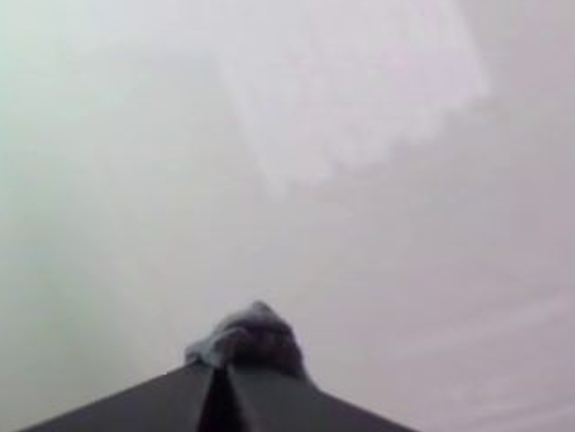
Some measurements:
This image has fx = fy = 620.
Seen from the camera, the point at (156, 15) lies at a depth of eighty centimetres.
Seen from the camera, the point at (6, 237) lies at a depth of one hundred one centimetres.
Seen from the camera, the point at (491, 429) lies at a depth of seventy-three centimetres.
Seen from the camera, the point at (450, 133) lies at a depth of sixty-nine centimetres.
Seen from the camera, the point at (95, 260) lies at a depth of ninety-three centimetres.
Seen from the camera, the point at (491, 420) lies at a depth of seventy-three centimetres.
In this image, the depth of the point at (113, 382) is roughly ninety-six centimetres.
